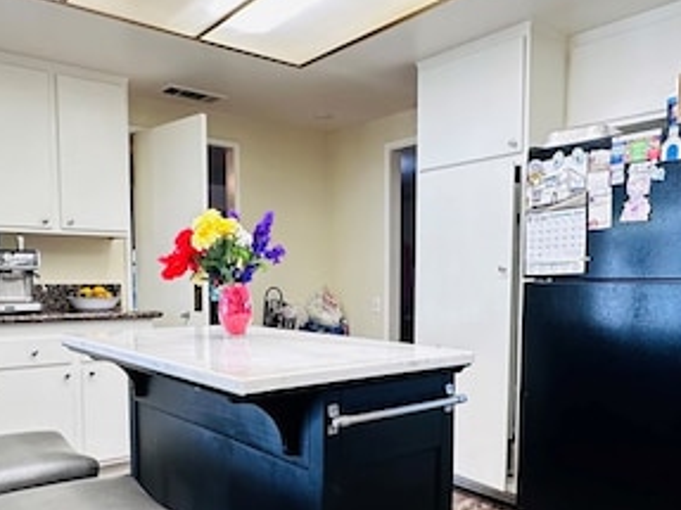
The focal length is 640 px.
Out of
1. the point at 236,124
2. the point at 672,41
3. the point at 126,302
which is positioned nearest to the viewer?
the point at 672,41

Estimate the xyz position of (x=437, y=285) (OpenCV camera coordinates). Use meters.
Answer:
(0.53, 0.19, 3.48)

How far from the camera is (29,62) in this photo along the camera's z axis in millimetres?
3582

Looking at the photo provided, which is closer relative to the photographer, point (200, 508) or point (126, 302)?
point (200, 508)

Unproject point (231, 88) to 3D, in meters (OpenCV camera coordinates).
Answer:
(-0.70, -1.03, 4.19)

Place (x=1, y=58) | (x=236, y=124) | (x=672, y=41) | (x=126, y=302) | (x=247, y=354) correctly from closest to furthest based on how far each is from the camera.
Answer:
1. (x=247, y=354)
2. (x=672, y=41)
3. (x=1, y=58)
4. (x=126, y=302)
5. (x=236, y=124)

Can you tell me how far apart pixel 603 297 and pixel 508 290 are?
25.6 inches

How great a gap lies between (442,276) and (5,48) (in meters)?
2.61

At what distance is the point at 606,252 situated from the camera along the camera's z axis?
2533mm

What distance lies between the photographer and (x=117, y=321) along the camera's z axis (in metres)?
3.56

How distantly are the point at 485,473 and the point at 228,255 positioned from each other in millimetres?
1924

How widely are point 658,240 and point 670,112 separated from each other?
599mm

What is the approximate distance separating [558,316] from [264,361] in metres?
1.63

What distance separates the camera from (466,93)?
3.40m

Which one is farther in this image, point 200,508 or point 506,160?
point 506,160

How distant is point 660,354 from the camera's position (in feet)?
7.70

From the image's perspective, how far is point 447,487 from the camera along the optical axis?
1.69m

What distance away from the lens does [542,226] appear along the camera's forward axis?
276 centimetres

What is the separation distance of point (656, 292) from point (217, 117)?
11.1 feet

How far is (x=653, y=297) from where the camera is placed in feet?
7.80

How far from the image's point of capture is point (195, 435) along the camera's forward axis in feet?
6.22

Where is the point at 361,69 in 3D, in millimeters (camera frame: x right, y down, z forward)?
(118, -1037, 3820)

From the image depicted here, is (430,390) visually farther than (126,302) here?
No
